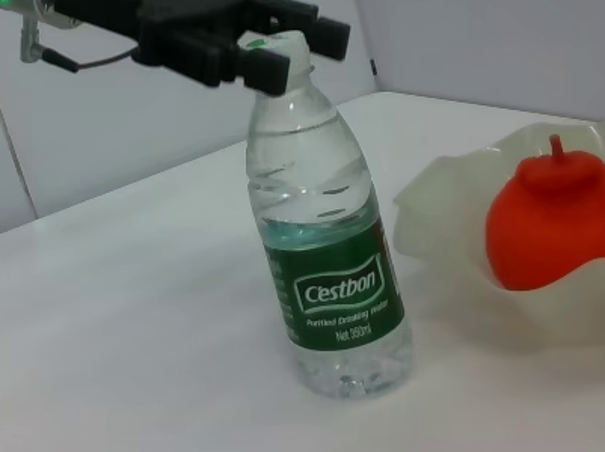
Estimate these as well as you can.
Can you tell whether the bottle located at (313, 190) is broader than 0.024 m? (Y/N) Y
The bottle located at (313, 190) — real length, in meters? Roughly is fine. 0.18 m or so.
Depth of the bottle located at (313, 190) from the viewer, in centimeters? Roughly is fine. Its depth is about 43 cm.
